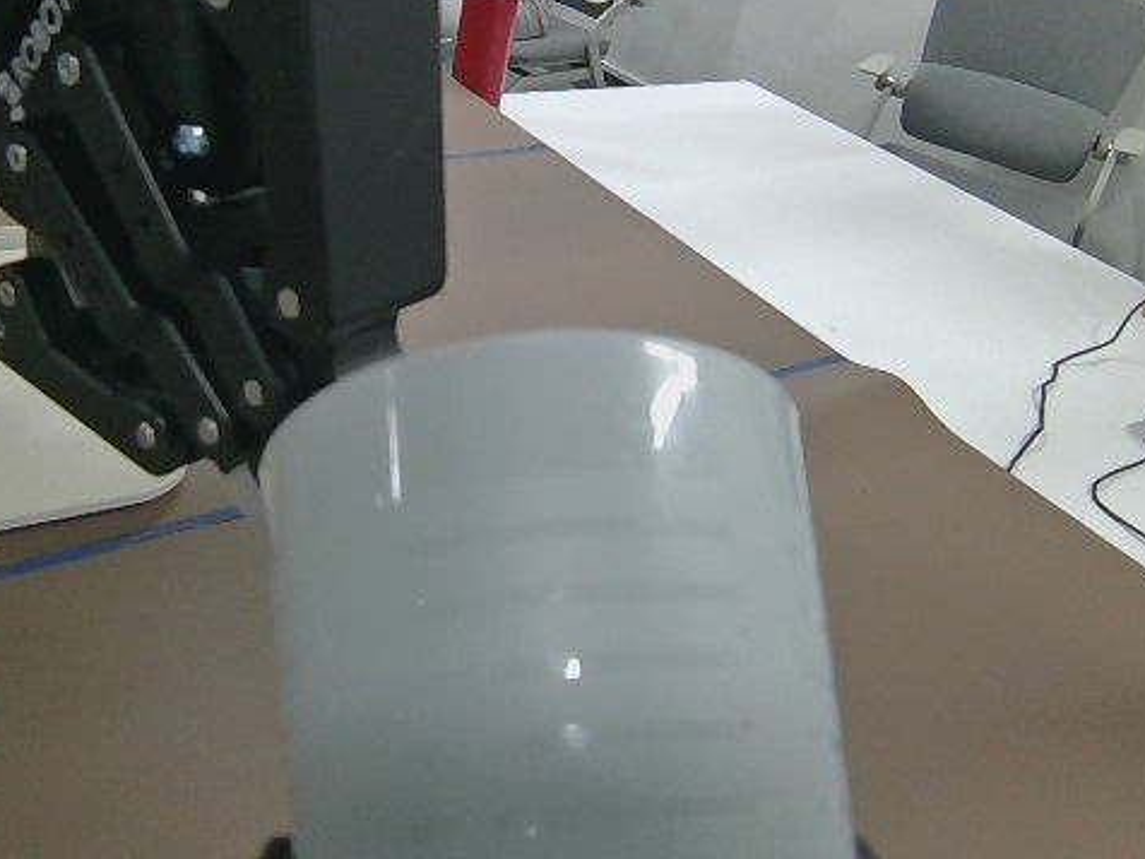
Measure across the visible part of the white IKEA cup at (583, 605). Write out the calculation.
Physical size ~ 6.1 cm
Edges: (277, 633), (816, 584)
Apparent size = sqrt((816 - 277)**2 + (633 - 584)**2) = 541 px
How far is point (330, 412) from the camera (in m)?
0.124
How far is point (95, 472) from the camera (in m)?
0.606
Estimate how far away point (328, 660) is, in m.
0.118
